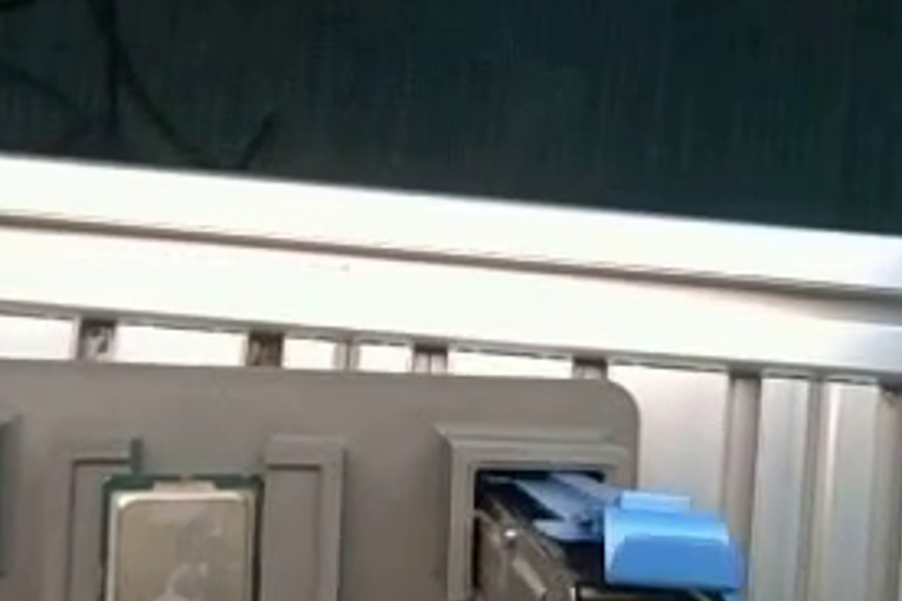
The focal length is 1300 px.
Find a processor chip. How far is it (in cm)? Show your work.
Position in the image: (184, 534)
Edge pixels: (106, 560), (253, 560)
Size in pixels = 253 − 106 = 147 px
Physical size ≈ 3.2 cm
Depth = focal length × physical size ÷ size in pixels = 1300 × 3.2 ÷ 147 = 28.3 cm
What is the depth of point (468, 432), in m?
0.30
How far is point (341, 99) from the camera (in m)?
1.15
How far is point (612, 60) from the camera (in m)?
1.18
